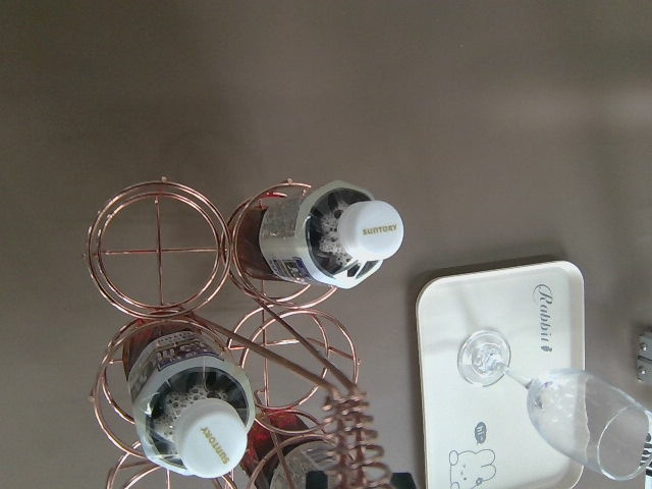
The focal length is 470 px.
What distance is the point at 229,384 from the camera at in inches? Answer in JSON.
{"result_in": 10.0}

Tell me: the point at 10,243 or the point at 381,324, which is nearer the camera? Answer in JSON.
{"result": "point at 10,243"}

Depth-wise, the point at 334,93 or the point at 524,387: which comes first? Answer in JSON.
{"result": "point at 334,93"}

Work out how far the point at 524,387 is from the point at 334,93. In inches, please. Answer in JSON.
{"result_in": 16.5}

Estimate the camera's range to the point at 427,160. In inches, please. Answer in JSON.
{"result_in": 20.4}

How far does the point at 587,219 lie from the point of view of this shot in inches? Answer in JSON.
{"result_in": 22.9}

